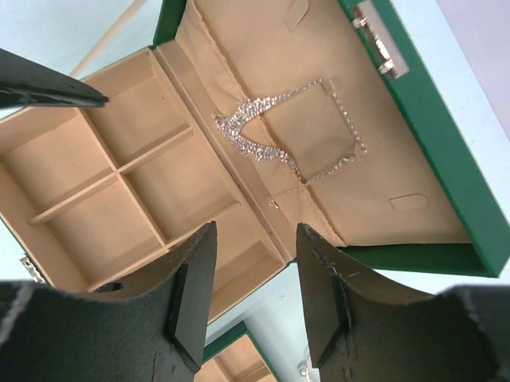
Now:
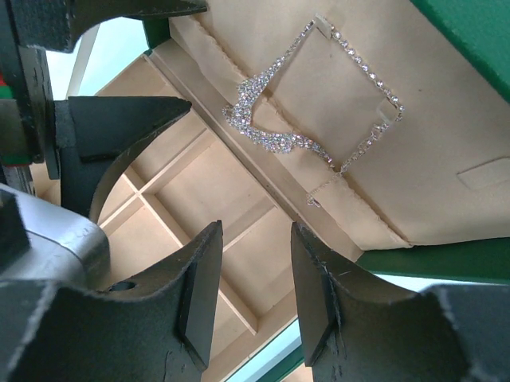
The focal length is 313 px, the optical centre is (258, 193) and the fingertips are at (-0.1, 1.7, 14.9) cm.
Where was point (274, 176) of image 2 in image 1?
[246, 178]
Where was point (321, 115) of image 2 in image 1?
[302, 141]
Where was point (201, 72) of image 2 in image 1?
[198, 77]
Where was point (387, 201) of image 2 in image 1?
[335, 211]
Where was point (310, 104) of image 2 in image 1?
[296, 131]
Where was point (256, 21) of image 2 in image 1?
[270, 60]
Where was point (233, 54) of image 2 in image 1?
[239, 75]
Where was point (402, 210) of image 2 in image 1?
[345, 219]
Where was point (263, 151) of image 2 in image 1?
[242, 156]
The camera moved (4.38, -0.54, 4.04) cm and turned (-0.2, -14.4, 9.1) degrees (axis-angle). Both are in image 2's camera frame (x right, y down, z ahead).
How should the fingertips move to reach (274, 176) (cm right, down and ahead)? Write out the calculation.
In image 1: (246, 178)
Lens distortion: small
Corrected for the turn = (246, 178) rotated by (0.2, 14.4, -9.1) degrees = (323, 172)
Disparity in x = 323 - 274 = 49 px
Pixels from centre = 323 - 258 = 65 px
Depth = (focal length * move right - pixels from centre * move ahead) / disparity = (313 * 4.38 - 65 * 4.04) / 49 = (1370.94 - 262.6) / 49 = 1108.34 / 49 = 22.6 cm
Right of the camera = (x - centre x) * depth / focal length = (274 - 258) * 22.6 / 313 = 1.2 cm
Down from the camera = (y - centre y) * depth / focal length = (176 - 193) * 22.6 / 313 = -1.2 cm
From the fingertips = (right, down, depth) - fingertips = (1.2, -1.2, 22.6) - (-0.1, 1.7, 14.9) = (1.3, -2.9, 7.7) cm
Is that point where the fingertips would close? no
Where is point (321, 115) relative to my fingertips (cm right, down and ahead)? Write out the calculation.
In image 1: (302, 141)
Lens distortion: small
Corrected for the turn = (302, 141) rotated by (0.2, 14.4, -9.1) degrees = (377, 123)
Disparity in x = 377 - 321 = 56 px
Pixels from centre = 377 - 258 = 119 px
Depth = (focal length * move right - pixels from centre * move ahead) / disparity = (313 * 4.38 - 119 * 4.04) / 56 = (1370.94 - 480.76) / 56 = 890.18 / 56 = 15.9 cm
Right of the camera = (x - centre x) * depth / focal length = (321 - 258) * 15.9 / 313 = 3.2 cm
Down from the camera = (y - centre y) * depth / focal length = (115 - 193) * 15.9 / 313 = -4.0 cm
From the fingertips = (right, down, depth) - fingertips = (3.2, -4.0, 15.9) - (-0.1, 1.7, 14.9) = (3.3, -5.7, 1.0) cm
Is that point where the fingertips would close? no
